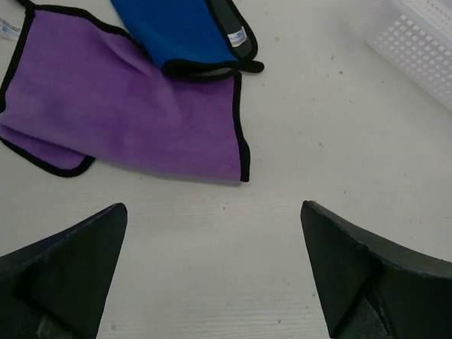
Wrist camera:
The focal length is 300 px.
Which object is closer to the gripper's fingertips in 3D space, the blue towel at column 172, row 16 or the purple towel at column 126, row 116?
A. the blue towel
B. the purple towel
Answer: B
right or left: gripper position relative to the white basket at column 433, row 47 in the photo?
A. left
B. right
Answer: A
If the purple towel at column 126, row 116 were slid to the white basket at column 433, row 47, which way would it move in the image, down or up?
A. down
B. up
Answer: B
